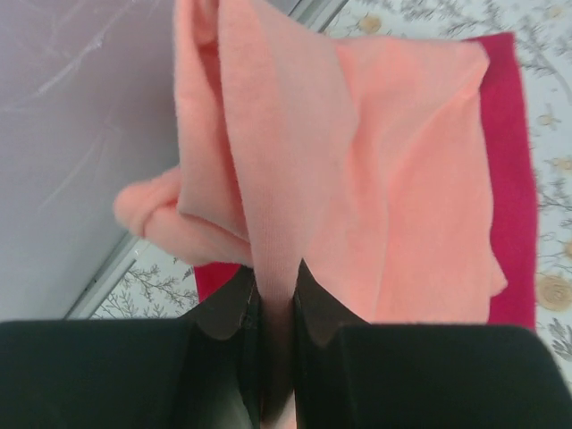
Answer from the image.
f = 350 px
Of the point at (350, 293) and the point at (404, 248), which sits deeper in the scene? the point at (404, 248)
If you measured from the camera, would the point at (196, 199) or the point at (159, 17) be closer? the point at (196, 199)
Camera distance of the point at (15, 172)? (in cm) 21.2cm
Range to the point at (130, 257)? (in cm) 33.9cm
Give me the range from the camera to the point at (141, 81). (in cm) 24.5cm
